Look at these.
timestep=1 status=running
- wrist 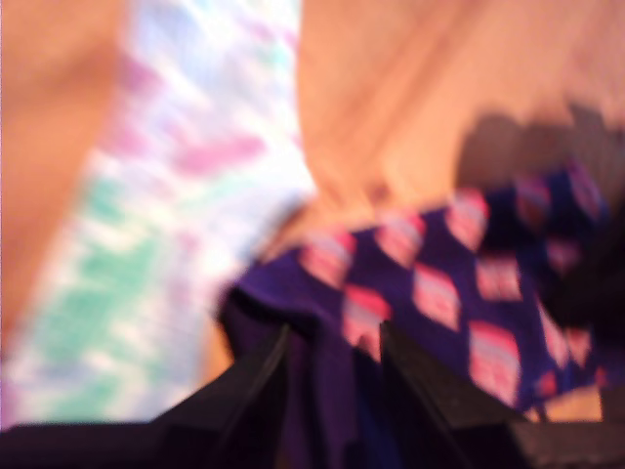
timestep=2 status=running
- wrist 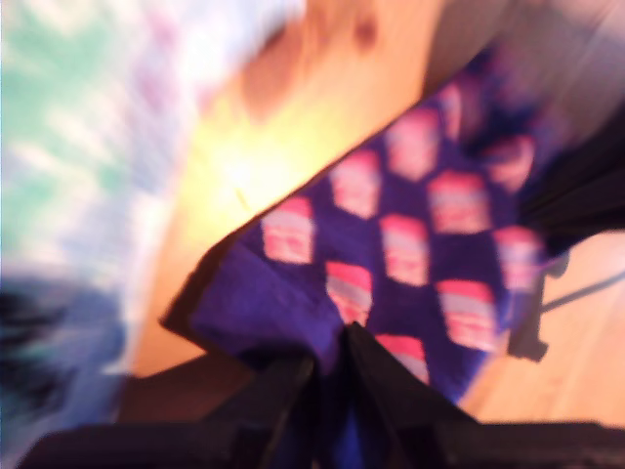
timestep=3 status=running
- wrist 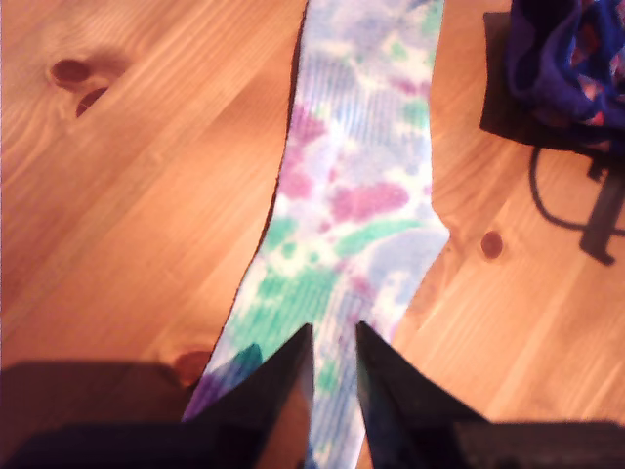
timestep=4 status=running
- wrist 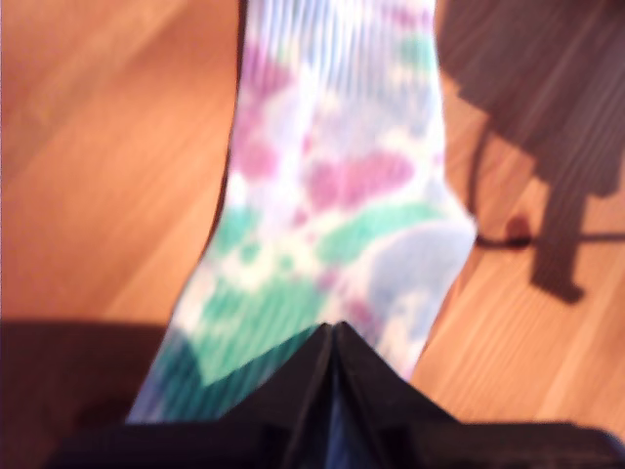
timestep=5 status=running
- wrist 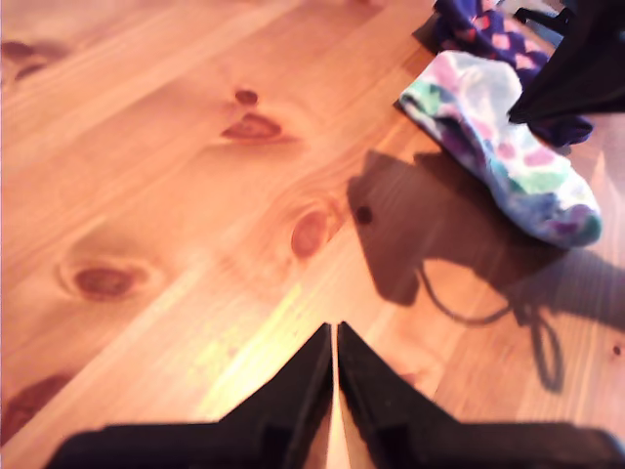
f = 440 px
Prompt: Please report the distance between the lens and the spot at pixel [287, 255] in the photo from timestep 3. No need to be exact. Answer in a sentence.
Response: The spot at pixel [287, 255] in the photo from timestep 3 is at a depth of 20 cm.

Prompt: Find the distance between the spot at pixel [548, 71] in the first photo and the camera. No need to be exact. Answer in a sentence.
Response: The z-distance from the camera to the spot at pixel [548, 71] in the first photo is 23 cm.

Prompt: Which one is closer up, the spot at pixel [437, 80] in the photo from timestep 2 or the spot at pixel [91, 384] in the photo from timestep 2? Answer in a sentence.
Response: Of the spot at pixel [91, 384] in the photo from timestep 2 and the spot at pixel [437, 80] in the photo from timestep 2, the one nearer the lens is the spot at pixel [91, 384] in the photo from timestep 2.

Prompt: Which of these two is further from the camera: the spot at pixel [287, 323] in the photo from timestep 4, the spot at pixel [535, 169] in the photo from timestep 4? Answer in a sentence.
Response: Comparing the spot at pixel [287, 323] in the photo from timestep 4 with the spot at pixel [535, 169] in the photo from timestep 4, the object at greater depth is the spot at pixel [535, 169] in the photo from timestep 4.

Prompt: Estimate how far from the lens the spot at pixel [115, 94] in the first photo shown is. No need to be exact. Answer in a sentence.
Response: The z-distance from the camera to the spot at pixel [115, 94] in the first photo shown is 19 cm.

